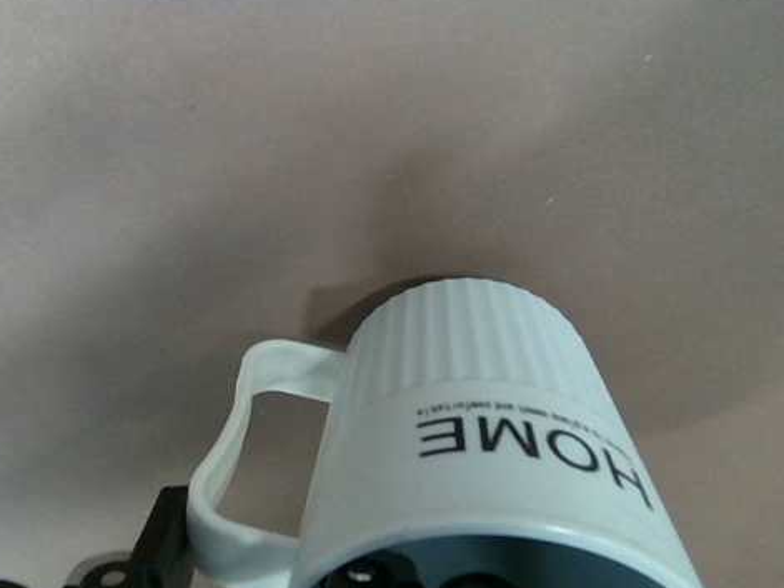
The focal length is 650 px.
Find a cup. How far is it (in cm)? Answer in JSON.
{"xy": [480, 455], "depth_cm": 12.6}
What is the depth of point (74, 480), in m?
0.267
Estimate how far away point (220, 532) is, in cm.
13.8
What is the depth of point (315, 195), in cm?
19.7
